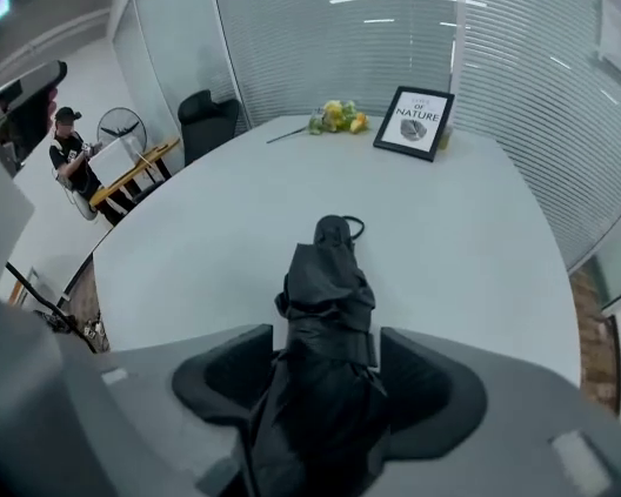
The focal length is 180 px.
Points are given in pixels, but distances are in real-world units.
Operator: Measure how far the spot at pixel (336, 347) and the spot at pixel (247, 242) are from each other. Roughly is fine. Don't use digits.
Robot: twenty centimetres
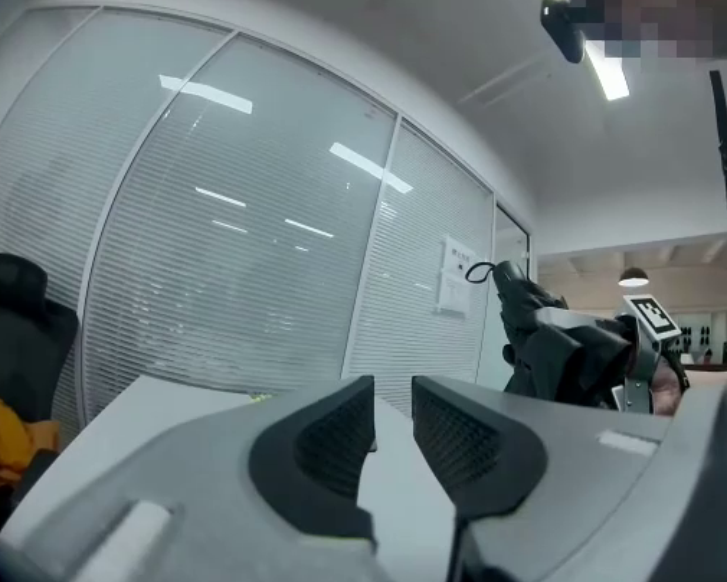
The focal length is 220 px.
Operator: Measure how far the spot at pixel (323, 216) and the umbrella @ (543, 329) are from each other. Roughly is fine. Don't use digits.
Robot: ninety-five centimetres
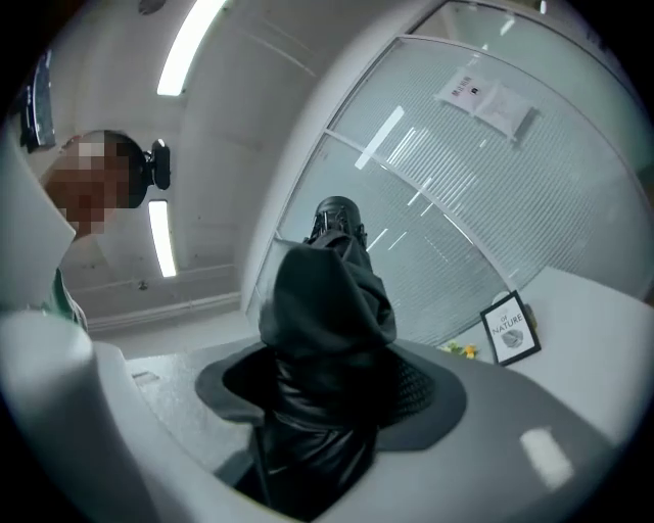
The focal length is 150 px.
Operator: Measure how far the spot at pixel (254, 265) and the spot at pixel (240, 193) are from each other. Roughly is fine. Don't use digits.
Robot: one hundred twenty-two centimetres
